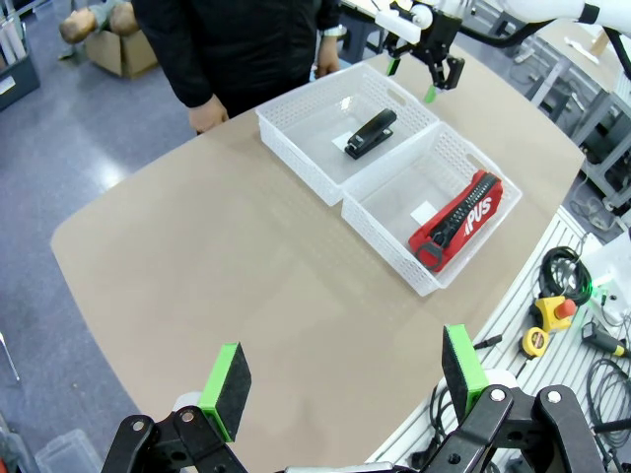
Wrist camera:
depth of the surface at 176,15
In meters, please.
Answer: 0.513 metres.
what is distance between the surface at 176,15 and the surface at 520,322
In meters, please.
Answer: 0.938 metres.
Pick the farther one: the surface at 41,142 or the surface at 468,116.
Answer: The surface at 41,142.
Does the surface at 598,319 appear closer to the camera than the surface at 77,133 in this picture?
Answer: Yep.
